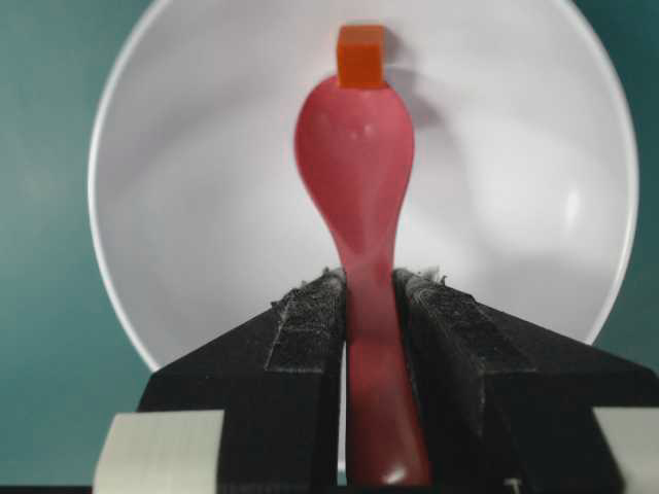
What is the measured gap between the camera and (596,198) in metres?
0.188

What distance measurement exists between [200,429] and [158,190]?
0.153 meters

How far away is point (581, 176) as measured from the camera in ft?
0.636

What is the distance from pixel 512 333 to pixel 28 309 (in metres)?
0.234

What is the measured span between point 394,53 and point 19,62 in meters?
0.152

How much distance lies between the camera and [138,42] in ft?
0.645

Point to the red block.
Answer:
(360, 55)

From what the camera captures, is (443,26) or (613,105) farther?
(443,26)

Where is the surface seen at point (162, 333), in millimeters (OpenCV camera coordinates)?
(-51, 24, 207)

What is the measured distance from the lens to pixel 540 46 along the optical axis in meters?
0.194

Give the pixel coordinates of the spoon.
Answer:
(356, 153)

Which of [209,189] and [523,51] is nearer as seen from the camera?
[523,51]

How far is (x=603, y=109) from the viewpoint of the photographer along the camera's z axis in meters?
0.184

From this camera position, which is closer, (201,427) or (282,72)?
(201,427)

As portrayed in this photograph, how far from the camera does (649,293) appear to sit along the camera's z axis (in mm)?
243

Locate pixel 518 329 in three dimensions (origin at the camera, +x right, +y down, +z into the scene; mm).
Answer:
(30, 11, 105)

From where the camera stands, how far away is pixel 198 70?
0.712ft

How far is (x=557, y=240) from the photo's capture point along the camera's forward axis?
201 millimetres

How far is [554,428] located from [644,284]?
0.188 metres
